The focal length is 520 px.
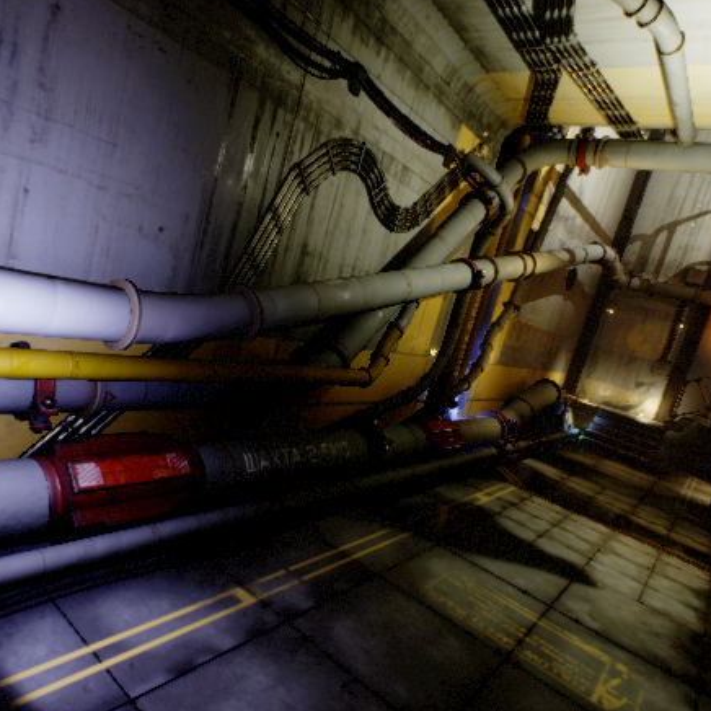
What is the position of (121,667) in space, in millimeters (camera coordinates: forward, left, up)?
(3503, 1645, -2194)

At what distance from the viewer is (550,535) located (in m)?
8.42

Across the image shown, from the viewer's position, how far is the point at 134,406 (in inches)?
210

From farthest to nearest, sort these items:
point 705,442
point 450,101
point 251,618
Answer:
1. point 705,442
2. point 450,101
3. point 251,618

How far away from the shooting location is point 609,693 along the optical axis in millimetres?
4787

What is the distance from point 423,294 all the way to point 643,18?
424cm

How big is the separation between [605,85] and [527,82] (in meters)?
1.36

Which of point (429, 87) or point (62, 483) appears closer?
point (62, 483)

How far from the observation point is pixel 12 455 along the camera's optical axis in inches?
203

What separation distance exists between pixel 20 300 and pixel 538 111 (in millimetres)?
9702

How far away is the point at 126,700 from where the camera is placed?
10.7 feet

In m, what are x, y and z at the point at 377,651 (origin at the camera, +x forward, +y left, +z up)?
(4.45, -0.18, -2.58)

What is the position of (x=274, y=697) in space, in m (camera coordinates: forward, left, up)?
(3.64, 0.59, -2.47)

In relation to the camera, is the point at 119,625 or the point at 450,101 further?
the point at 450,101

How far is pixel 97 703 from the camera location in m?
3.18

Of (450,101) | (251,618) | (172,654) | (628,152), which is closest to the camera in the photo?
(172,654)

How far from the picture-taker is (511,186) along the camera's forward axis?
10.8 m

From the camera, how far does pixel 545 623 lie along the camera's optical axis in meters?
5.70

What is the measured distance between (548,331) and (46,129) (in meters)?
16.5

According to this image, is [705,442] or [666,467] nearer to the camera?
[666,467]

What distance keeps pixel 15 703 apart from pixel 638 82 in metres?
10.6

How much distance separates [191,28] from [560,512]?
9385 mm

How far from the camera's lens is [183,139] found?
5721 millimetres
